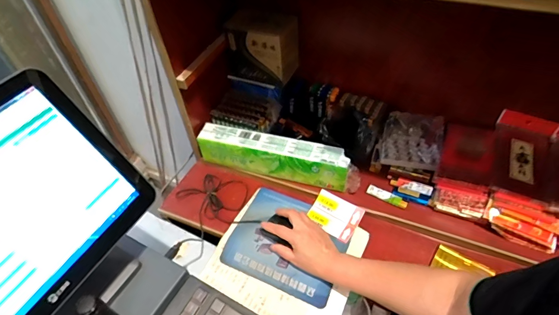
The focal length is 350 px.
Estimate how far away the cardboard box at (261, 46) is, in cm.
75.9
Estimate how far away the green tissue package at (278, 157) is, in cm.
73.6
